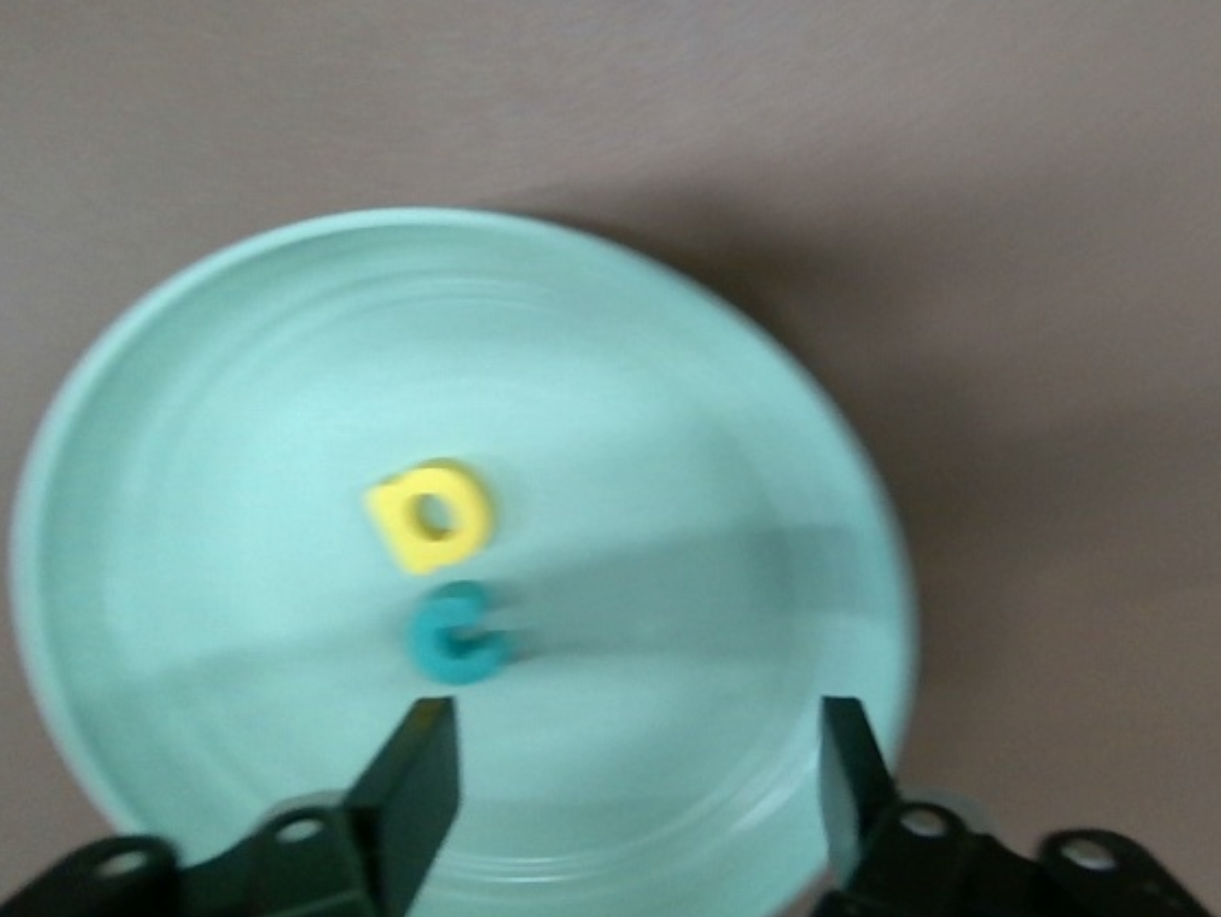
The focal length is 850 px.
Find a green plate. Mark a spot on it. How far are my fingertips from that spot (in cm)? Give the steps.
Where the fingertips would meet: at (638, 732), depth: about 16.4 cm
Green plate: at (692, 576), depth: about 20.3 cm
Ahead = object depth - fingertip depth = 20.3 - 16.4 = 3.9 cm
Right of the fingertips: about 1.1 cm
Down from the fingertips: about -2.3 cm
Straight-line distance = sqrt(ahead^2 + right^2 + down^2) = sqrt(3.9^2 + 1.1^2 + (-2.3)^2) = 4.7 cm
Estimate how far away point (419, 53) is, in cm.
17.8
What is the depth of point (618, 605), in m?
0.206
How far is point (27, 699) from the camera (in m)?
0.226
